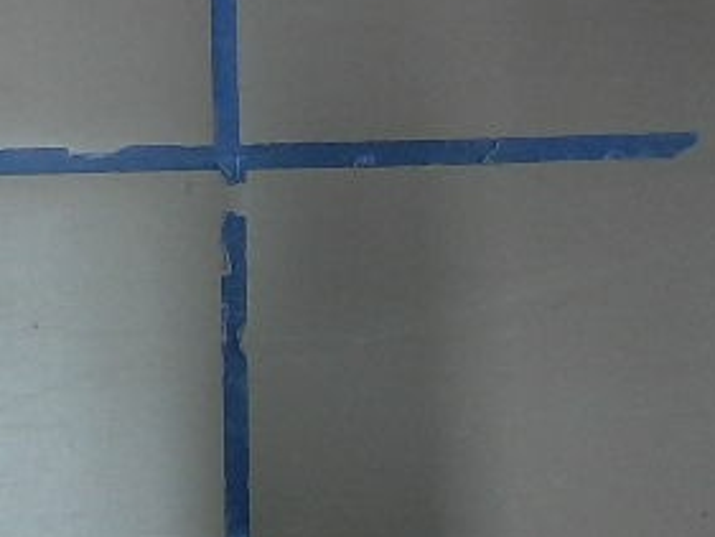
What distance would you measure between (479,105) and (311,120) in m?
0.067

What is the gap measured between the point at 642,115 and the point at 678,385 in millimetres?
111

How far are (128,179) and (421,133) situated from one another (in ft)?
0.384

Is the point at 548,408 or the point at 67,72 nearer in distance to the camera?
the point at 67,72

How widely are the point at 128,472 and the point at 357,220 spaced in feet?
0.450

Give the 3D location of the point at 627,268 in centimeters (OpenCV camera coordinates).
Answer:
(10.8, 0.0, 49.5)

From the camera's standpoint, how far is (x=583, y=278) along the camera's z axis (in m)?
0.493

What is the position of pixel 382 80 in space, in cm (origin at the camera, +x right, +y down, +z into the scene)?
(0.9, -7.4, 47.3)

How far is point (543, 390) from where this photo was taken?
49.3 centimetres

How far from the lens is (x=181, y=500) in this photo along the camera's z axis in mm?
472

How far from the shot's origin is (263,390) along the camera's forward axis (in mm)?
474

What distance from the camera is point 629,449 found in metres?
0.501

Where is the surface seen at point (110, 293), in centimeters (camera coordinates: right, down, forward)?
(-9.8, 1.0, 46.1)

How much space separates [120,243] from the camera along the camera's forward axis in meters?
0.461

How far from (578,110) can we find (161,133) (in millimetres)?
166

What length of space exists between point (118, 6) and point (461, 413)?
21.2cm

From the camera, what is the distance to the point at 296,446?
47.8 centimetres

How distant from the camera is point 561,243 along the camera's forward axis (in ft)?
1.608

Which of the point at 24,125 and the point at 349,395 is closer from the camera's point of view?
the point at 24,125

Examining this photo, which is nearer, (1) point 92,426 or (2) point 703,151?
(1) point 92,426

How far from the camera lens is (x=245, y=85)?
464mm
